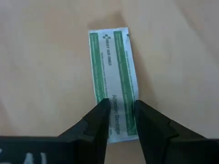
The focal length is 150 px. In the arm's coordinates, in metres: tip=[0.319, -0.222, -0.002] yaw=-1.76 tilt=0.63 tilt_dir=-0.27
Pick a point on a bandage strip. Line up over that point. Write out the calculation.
Bandage strip: at (114, 82)
Spot straight below the gripper: (123, 109)
Gap right in the image ≈ -0.007 m
Gap up in the image ≈ 0.021 m
Image right, in the arm's axes = (cos(yaw), sin(yaw)) = (cos(-1.76), sin(-1.76)) = (-0.188, -0.982)
Image up, in the arm's axes = (-sin(yaw), cos(yaw)) = (0.982, -0.188)
Move = gap right · image right + gap up · image up = -0.007 · (-0.188, -0.982) + 0.021 · (0.982, -0.188) = (0.022, 0.003) m
Goal = tip + move = (0.319, -0.222) + (0.022, 0.003) = (0.341, -0.219) m
Distance to move = √(0.022² + 0.003²) = 0.022 m
Lined up to begin with (within 0.02 m)? 0.022 ≥ 0.02, so no
